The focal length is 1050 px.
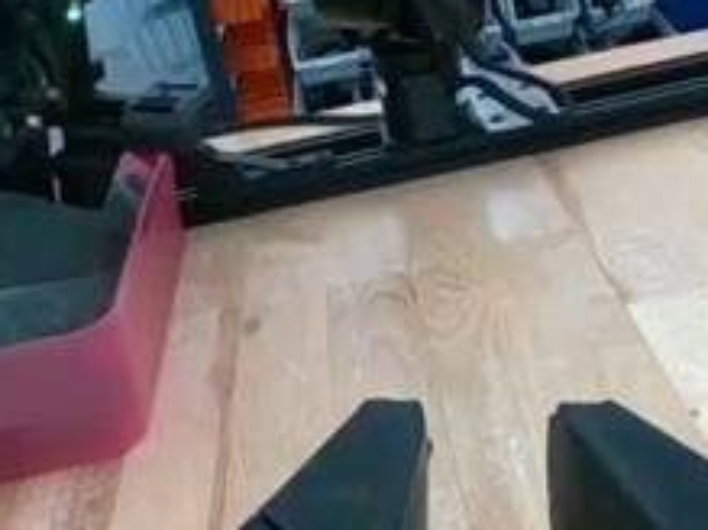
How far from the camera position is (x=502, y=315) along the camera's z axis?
1.655ft

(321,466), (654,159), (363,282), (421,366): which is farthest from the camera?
(654,159)

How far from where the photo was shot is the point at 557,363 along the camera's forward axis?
1.499 ft

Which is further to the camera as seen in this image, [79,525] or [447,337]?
[447,337]

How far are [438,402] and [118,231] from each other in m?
0.192

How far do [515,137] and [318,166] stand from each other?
0.130 metres

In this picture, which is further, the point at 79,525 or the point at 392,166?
the point at 392,166

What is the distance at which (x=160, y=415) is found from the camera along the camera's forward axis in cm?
49.2

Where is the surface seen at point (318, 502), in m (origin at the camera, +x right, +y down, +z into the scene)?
(-0.003, 0.017, 0.077)

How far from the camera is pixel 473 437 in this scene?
0.423 meters

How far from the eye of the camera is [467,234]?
594 millimetres

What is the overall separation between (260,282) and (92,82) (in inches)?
5.84

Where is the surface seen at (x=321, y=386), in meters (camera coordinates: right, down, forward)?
(-0.015, 0.056, 0.484)

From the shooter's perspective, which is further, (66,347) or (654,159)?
(654,159)

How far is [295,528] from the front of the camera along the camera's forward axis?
0.073m

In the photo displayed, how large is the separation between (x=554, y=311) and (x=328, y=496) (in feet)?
1.409

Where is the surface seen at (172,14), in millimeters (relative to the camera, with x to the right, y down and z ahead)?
(-467, -649, 2703)

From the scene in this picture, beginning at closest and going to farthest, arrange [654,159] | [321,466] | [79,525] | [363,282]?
1. [321,466]
2. [79,525]
3. [363,282]
4. [654,159]

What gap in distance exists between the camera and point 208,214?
68.9cm

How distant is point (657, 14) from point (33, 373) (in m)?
2.078

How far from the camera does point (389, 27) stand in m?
0.634

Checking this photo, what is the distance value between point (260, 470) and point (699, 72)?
434 mm

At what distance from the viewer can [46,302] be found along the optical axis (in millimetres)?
498
